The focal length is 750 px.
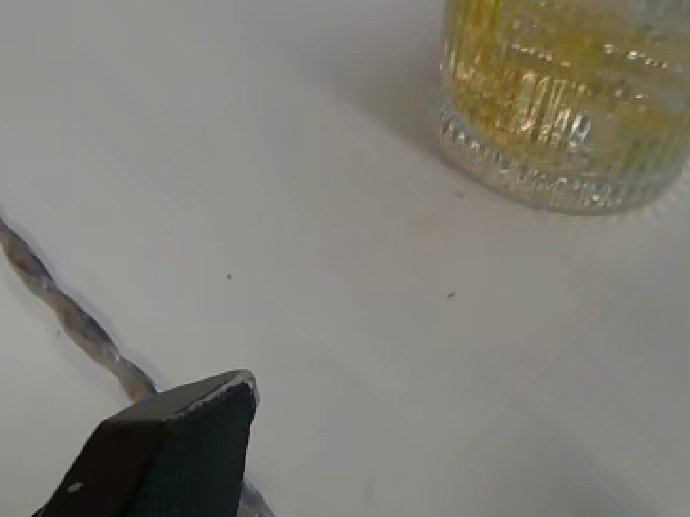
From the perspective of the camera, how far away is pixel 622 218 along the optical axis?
0.174 meters

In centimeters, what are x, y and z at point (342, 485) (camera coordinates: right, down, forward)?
(-0.1, 3.8, 12.5)

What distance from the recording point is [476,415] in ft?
0.442

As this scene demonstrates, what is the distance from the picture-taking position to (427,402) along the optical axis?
0.137m

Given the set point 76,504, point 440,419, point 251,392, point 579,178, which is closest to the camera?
point 76,504

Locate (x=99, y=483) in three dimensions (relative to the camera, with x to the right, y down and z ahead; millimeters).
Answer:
(-22, 21, 69)

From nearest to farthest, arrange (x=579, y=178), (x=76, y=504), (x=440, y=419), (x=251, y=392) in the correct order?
(x=76, y=504) → (x=251, y=392) → (x=440, y=419) → (x=579, y=178)

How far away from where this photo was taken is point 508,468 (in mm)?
127

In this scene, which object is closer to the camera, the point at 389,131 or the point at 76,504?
the point at 76,504

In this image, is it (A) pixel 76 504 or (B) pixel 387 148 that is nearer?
(A) pixel 76 504

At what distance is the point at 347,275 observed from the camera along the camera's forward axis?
0.158m

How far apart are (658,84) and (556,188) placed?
0.032 m

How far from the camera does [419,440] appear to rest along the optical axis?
131mm

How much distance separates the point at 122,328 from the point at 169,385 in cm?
1.6

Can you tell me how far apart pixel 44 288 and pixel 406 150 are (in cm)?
8.7

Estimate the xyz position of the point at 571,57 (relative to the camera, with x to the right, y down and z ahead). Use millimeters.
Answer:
(46, -41, 152)

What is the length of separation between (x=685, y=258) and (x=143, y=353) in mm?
119

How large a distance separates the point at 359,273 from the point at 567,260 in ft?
0.154

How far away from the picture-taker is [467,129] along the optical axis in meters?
0.176

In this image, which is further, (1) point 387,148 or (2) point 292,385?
(1) point 387,148

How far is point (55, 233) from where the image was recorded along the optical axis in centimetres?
16.1

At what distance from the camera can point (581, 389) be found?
0.139 metres

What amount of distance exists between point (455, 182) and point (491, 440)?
2.76 inches
